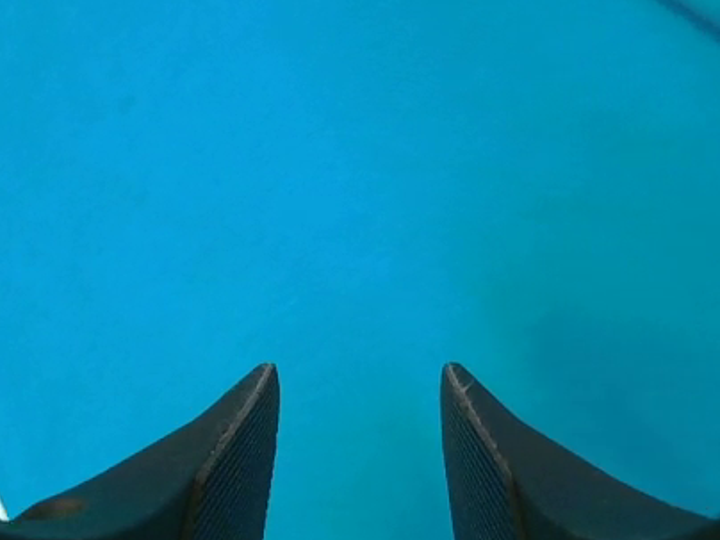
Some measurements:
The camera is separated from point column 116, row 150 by thirty-two centimetres.
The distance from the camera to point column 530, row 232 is twenty-five centimetres.
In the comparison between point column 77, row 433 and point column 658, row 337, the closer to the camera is point column 658, row 337.
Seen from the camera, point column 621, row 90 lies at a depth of twenty-four centimetres.
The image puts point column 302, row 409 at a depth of twenty-seven centimetres.
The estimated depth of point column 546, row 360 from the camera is twenty-four centimetres.
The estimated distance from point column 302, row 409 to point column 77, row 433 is eleven centimetres.
